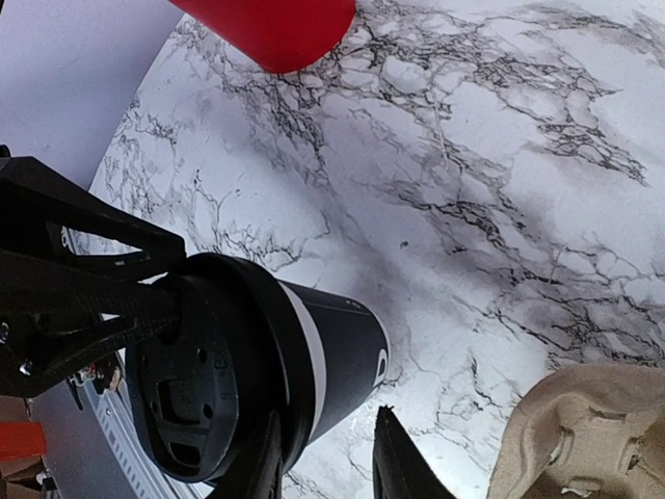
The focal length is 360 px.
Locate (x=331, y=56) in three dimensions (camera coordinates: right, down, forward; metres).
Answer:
(0.006, -0.147, 0.253)

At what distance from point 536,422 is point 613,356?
6.0 centimetres

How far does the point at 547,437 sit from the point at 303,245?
0.598 feet

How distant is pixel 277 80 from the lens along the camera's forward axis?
27.9 centimetres

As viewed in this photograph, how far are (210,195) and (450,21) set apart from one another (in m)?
0.236

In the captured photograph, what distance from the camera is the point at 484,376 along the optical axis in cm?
16.6

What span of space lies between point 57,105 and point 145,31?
0.542ft

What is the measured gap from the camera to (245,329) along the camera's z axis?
100 millimetres

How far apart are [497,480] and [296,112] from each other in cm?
26.4

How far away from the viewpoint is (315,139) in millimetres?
247

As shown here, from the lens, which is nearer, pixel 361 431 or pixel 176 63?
pixel 361 431

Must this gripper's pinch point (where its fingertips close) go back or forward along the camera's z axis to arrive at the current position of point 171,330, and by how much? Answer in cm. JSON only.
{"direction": "forward", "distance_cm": 1.9}

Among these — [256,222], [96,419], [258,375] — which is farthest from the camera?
[96,419]

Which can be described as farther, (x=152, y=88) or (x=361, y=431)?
(x=152, y=88)

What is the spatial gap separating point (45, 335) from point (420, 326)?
179 millimetres

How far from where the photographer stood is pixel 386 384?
193 millimetres

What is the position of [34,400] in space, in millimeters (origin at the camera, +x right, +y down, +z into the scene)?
(-635, 338, 557)

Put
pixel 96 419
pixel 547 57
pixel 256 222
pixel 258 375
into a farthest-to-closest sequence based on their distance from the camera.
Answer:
pixel 96 419 → pixel 256 222 → pixel 547 57 → pixel 258 375

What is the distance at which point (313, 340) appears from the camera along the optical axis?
0.372 feet

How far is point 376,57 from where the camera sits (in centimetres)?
23.1

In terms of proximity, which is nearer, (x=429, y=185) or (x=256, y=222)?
(x=429, y=185)

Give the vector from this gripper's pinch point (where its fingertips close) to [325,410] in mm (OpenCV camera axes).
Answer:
(-1, 4, 22)

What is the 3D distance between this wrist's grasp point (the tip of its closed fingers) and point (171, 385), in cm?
5.7

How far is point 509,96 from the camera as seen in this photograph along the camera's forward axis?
179 millimetres

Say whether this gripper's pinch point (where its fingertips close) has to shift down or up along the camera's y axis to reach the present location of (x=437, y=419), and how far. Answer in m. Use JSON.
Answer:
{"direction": "down", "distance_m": 0.043}

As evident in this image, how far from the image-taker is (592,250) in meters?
0.146

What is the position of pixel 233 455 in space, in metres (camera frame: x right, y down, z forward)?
(-0.027, 0.061, 0.091)
